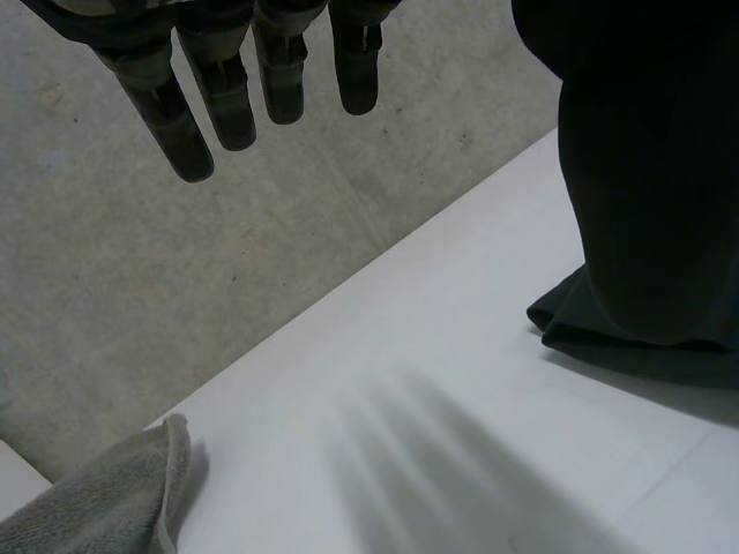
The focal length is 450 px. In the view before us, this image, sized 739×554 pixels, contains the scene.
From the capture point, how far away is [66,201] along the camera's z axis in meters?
0.570

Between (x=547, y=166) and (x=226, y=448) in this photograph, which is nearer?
(x=226, y=448)

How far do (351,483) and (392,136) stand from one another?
0.534 meters

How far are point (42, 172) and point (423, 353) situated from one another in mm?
524

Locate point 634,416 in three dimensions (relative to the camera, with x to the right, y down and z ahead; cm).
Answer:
(12.7, 6.5, 21.7)

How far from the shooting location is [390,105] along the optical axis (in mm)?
683

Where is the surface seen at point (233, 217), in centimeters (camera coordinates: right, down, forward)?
(-19.2, -8.9, 63.7)

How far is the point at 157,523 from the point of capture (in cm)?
33.4

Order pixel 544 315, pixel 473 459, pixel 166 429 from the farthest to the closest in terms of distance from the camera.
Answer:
pixel 166 429
pixel 544 315
pixel 473 459

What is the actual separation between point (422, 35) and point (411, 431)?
1.991 feet

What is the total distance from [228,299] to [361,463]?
41.5cm

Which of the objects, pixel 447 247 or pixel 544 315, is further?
pixel 447 247

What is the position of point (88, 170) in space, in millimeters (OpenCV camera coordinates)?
(-359, -141, 572)

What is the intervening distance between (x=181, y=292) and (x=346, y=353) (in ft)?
0.980

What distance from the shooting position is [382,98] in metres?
0.677

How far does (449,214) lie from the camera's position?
2.266 ft

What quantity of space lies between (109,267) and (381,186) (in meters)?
0.398

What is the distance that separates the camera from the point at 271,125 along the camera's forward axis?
633mm

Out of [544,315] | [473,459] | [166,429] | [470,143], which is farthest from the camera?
[470,143]

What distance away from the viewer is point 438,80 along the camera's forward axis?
699 millimetres

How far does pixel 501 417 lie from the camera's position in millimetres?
266

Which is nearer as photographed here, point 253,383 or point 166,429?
point 166,429

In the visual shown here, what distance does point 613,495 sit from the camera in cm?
19.1
